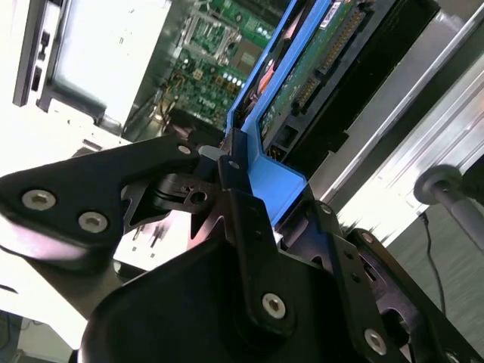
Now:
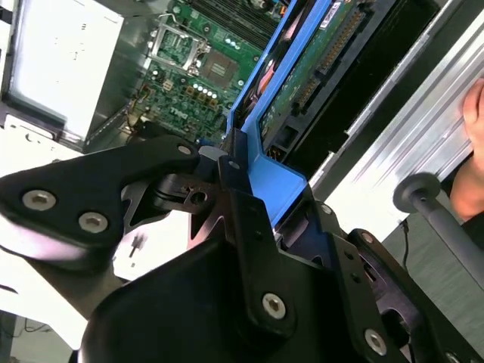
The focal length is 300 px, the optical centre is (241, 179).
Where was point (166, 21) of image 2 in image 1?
[199, 9]
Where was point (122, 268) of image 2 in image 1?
[142, 258]
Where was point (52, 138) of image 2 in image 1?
[94, 123]
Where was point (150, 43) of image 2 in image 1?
[184, 31]
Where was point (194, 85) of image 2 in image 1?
[224, 75]
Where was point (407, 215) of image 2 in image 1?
[426, 206]
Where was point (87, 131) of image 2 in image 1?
[127, 116]
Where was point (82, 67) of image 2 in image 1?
[126, 52]
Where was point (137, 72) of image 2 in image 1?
[166, 62]
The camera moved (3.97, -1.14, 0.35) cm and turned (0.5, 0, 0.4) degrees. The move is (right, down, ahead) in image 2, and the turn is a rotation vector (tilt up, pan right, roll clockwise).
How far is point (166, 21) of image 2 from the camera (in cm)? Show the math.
In image 1: (199, 9)
Lens distortion: small
Without the rotation = (199, 9) rotated by (-0.5, 0, -0.4) degrees = (198, 13)
Parallax in x = 198 - 166 = 32 px
Pixels from centre = 198 - 241 = -43 px
Depth = (focal length * move right - pixels from centre * move ahead) / parallax = (300 * 3.97 - (-43) * 0.35) / 32 = (1191 - (-15.05)) / 32 = 1206.05 / 32 = 37.7 cm
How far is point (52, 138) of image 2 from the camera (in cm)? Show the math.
In image 1: (94, 123)
Lens distortion: small
Without the rotation = (94, 123) rotated by (-0.5, 0, -0.4) degrees = (94, 127)
Parallax in x = 94 - 52 = 42 px
Pixels from centre = 94 - 241 = -147 px
Depth = (focal length * move right - pixels from centre * move ahead) / parallax = (300 * 3.97 - (-147) * 0.35) / 42 = (1191 - (-51.45)) / 42 = 1242.45 / 42 = 29.6 cm
